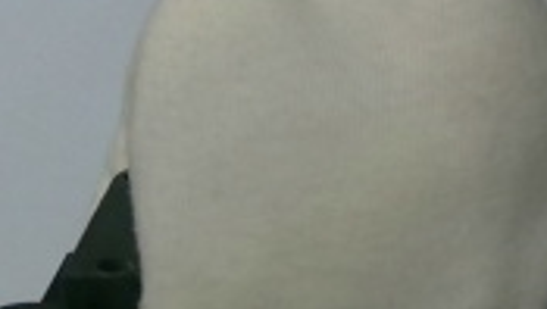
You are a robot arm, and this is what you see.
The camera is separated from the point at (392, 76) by 0.069 meters.
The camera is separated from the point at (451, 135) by 0.068 meters.
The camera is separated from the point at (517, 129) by 0.069 meters.
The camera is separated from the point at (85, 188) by 0.279 meters.
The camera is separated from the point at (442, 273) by 0.068 meters.
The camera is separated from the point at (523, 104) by 0.069 meters.
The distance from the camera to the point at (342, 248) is 0.068 meters.
